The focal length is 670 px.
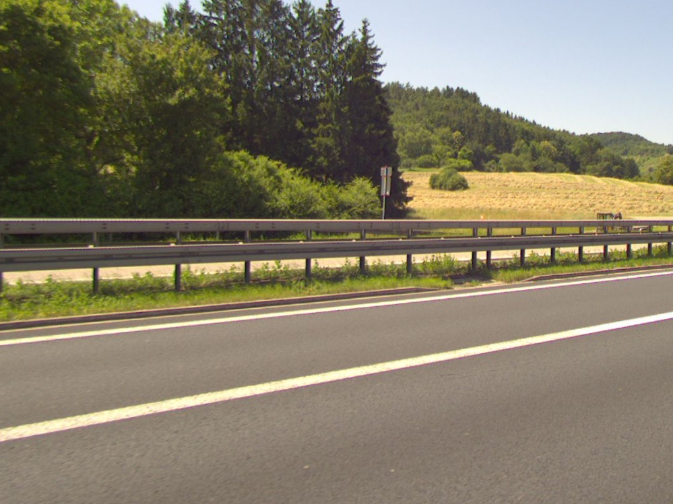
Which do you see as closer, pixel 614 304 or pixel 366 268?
pixel 614 304

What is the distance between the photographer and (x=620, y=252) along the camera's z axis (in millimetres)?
20792

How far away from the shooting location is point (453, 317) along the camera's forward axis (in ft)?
31.7

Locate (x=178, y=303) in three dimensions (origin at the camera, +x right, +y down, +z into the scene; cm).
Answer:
(-246, 77, 1105)

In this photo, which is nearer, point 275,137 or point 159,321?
point 159,321

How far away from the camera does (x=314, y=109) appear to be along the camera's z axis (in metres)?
58.3

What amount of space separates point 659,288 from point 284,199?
20.7 metres

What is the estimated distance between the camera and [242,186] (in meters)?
31.0

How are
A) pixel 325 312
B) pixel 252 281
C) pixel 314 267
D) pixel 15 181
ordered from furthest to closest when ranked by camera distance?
pixel 15 181 > pixel 314 267 > pixel 252 281 > pixel 325 312

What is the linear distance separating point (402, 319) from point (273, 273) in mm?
4472

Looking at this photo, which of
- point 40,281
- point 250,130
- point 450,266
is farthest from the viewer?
point 250,130

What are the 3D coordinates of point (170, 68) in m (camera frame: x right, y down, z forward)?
(-6.80, -7.33, 28.51)

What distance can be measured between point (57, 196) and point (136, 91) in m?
5.42

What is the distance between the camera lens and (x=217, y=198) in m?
29.7

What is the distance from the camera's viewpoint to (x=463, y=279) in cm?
1564

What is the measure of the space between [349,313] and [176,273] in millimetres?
4239

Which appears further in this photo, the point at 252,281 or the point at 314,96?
the point at 314,96

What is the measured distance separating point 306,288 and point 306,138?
149ft

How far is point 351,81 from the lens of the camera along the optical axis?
58690 millimetres

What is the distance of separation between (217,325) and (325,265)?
5.20 meters

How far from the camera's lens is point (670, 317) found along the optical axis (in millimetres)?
9146

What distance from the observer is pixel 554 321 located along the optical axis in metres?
9.28

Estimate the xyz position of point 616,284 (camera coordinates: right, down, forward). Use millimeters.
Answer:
(6016, 701, 13827)
